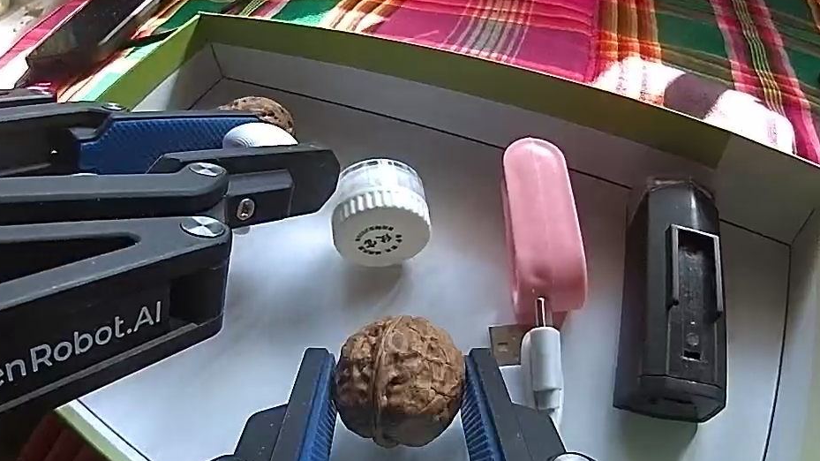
Q1. How far does the camera sit from the white cap?
A1. About 5.6 inches.

Q2. Give the 3D distance separating the black charger at pixel (675,300) and the walnut at pixel (401,379).
A2. About 2.6 inches.

Q3. Teleop here, how wide is the white cap so I can set the jaws?
A3. About 1.0 inches.

